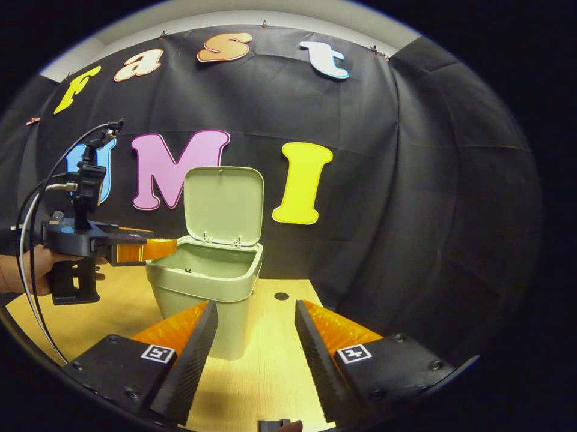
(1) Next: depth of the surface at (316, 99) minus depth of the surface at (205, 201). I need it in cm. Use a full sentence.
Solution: Measured from the camera, the surface at (316, 99) sits behind the surface at (205, 201) by 11.2 centimetres.
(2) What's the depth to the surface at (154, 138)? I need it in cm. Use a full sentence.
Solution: The surface at (154, 138) is at a depth of 47.2 centimetres.
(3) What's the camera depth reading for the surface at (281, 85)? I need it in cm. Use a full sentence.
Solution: The surface at (281, 85) appears at a camera distance of 50.5 centimetres.
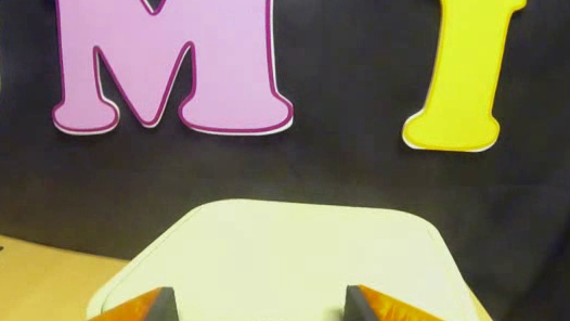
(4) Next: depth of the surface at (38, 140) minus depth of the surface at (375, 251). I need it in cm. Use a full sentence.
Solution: Measured from the camera, the surface at (38, 140) sits behind the surface at (375, 251) by 23.2 centimetres.
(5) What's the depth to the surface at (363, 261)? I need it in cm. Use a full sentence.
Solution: The surface at (363, 261) is at a depth of 21.3 centimetres.
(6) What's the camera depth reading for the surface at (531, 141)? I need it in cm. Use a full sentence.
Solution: The surface at (531, 141) appears at a camera distance of 45.3 centimetres.
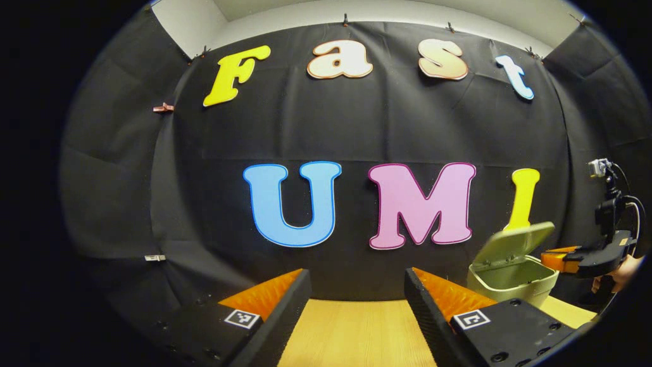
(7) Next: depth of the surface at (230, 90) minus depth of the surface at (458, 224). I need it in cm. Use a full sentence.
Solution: Measured from the camera, the surface at (230, 90) sits behind the surface at (458, 224) by 13.9 centimetres.
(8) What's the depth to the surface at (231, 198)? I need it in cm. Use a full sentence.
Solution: The surface at (231, 198) is at a depth of 69.1 centimetres.
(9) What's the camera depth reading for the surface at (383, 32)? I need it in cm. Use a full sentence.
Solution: The surface at (383, 32) appears at a camera distance of 57.9 centimetres.
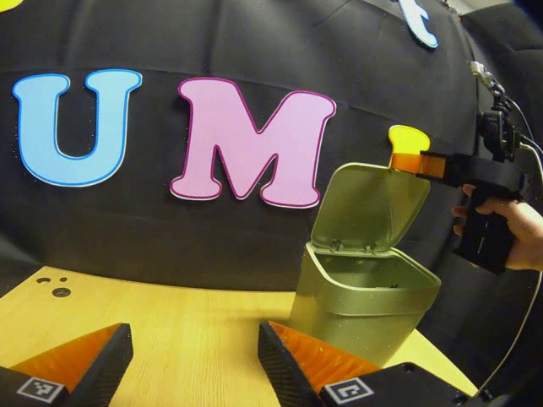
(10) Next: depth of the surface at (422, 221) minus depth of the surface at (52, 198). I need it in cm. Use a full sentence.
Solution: Measured from the camera, the surface at (422, 221) sits behind the surface at (52, 198) by 32.0 centimetres.
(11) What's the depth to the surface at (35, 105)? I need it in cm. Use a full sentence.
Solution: The surface at (35, 105) is at a depth of 40.4 centimetres.
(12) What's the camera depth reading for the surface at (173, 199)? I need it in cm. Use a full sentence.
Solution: The surface at (173, 199) appears at a camera distance of 58.9 centimetres.
